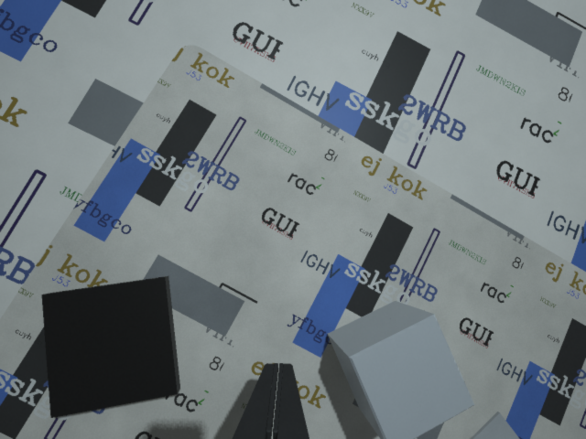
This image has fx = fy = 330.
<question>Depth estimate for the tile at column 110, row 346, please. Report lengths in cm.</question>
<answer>20.4 centimetres</answer>
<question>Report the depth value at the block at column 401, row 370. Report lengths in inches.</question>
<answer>7.1 inches</answer>
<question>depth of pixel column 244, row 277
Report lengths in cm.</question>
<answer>22.7 centimetres</answer>
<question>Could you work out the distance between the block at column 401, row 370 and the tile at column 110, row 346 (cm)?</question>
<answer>17.3 centimetres</answer>
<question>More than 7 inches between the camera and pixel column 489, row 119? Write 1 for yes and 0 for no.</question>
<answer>1</answer>
